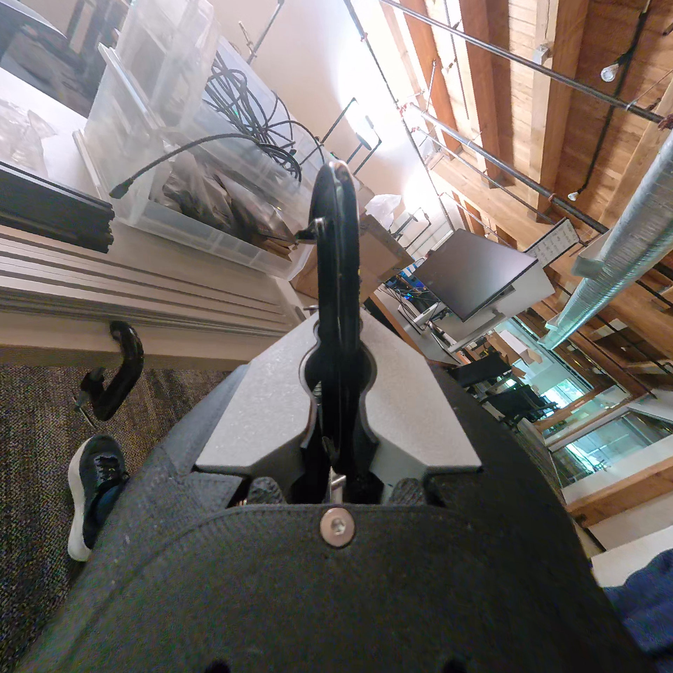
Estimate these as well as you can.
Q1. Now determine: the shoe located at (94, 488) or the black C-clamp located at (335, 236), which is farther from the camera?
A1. The shoe

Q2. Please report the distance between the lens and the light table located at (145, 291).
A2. Around 0.394 m

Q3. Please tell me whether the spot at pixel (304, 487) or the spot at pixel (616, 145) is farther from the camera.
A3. The spot at pixel (616, 145)

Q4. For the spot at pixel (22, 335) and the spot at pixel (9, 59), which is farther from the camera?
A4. The spot at pixel (9, 59)

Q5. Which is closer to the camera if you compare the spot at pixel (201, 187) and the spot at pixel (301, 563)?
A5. The spot at pixel (301, 563)

